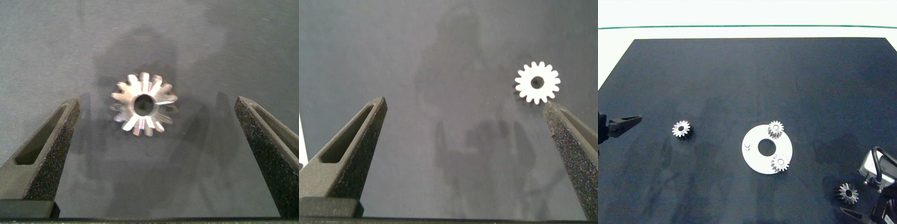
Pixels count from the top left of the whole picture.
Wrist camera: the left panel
Between point x=11, y=68 and point x=268, y=168, the one that comes first in depth is point x=268, y=168.
Looking through the camera, point x=141, y=206 is about 6.9 inches away.
From the lens, point x=48, y=191 is about 3.1 inches away.
The image puts point x=189, y=167 at a depth of 6.6 inches.
